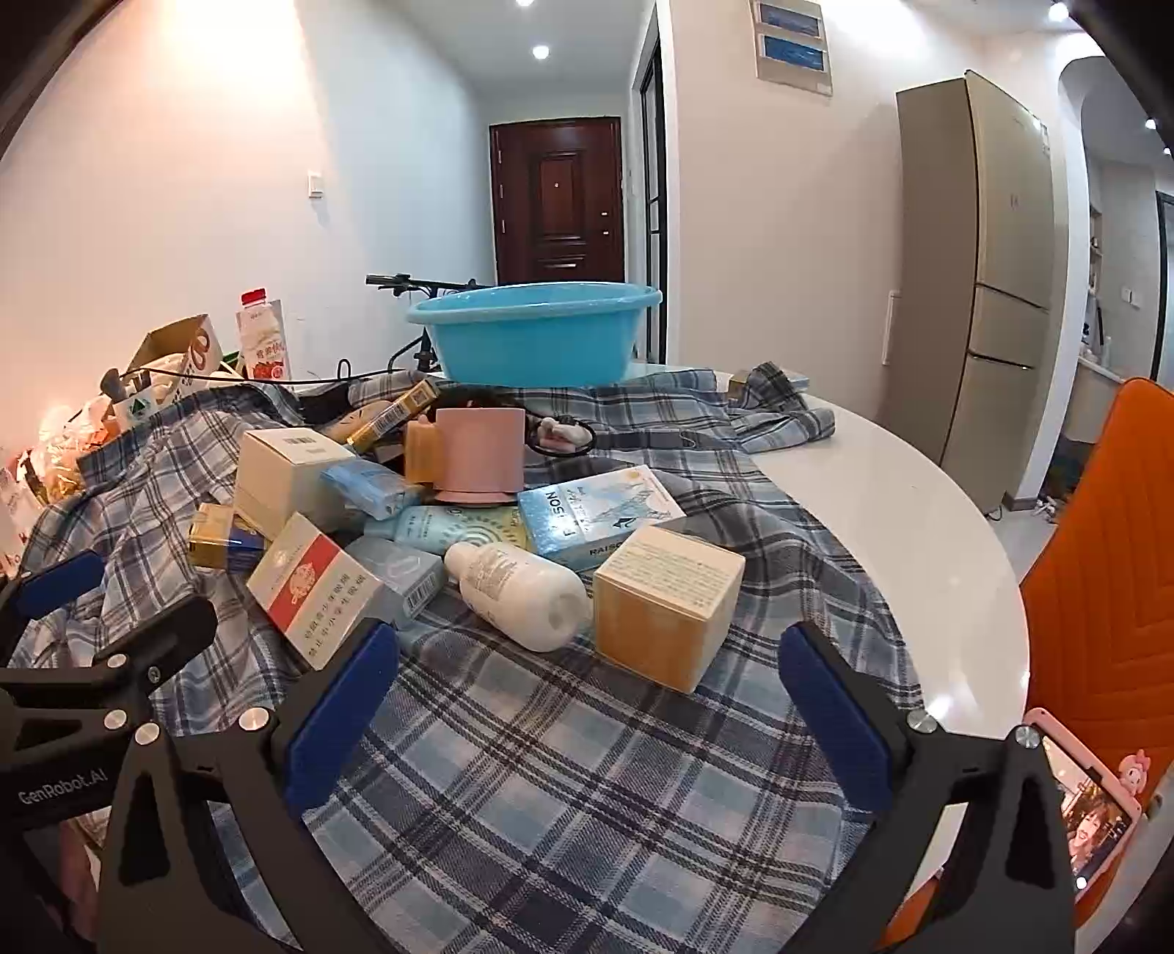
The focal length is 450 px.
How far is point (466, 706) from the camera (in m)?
0.175
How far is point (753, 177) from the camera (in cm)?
124.5
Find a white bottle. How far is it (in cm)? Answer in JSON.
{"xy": [521, 588], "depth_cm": 18.3}
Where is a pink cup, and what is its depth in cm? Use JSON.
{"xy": [479, 459], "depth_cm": 28.2}
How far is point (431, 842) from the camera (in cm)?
11.9
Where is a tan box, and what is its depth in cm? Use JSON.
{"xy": [666, 605], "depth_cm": 15.9}
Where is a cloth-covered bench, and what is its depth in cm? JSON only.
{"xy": [814, 569], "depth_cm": 20.7}
